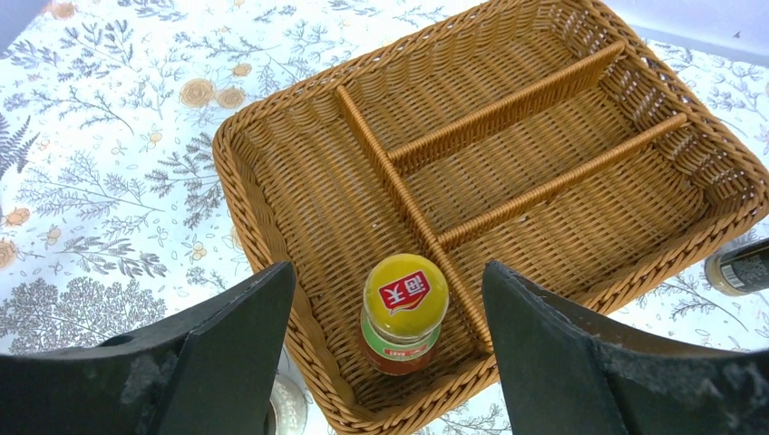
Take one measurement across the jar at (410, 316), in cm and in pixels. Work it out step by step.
Actual size ≈ 3.1 cm
Edges: (363, 305), (440, 324)
Apparent size = sqrt((440 - 363)^2 + (324 - 305)^2) = 79 px
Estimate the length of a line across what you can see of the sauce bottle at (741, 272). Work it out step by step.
Actual size ≈ 3.8 cm
Edges: (735, 250), (747, 294)
Apparent size = sqrt((747 - 735)^2 + (294 - 250)^2) = 46 px
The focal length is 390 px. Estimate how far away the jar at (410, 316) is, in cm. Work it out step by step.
Depth = focal length * actual size / apparent size = 390 * 3.1 / 79 = 15.3 cm
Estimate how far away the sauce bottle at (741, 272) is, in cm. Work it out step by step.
Depth = focal length * actual size / apparent size = 390 * 3.8 / 46 = 32.2 cm
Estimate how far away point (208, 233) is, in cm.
37.2
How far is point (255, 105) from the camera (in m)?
0.34
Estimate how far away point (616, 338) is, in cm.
7.3
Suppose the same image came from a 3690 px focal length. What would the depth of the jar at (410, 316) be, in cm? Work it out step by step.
Depth = focal length * actual size / apparent size = 3690 * 3.1 / 79 = 144.8 cm
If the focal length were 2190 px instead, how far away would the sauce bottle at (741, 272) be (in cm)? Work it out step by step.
Depth = focal length * actual size / apparent size = 2190 * 3.8 / 46 = 180.9 cm
